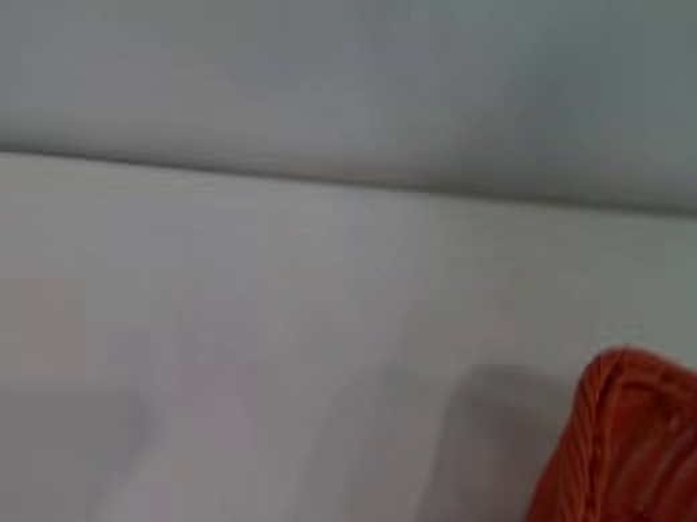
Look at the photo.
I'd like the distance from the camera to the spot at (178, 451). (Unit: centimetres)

Around 39.0 centimetres.

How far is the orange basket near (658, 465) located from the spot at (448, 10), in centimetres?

Around 25.1 centimetres.

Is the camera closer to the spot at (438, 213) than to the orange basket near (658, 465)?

No.

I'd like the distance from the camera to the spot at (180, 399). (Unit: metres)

Around 0.408 metres.

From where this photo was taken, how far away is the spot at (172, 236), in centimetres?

Around 47.1 centimetres.

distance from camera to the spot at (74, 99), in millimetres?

Around 462 millimetres.

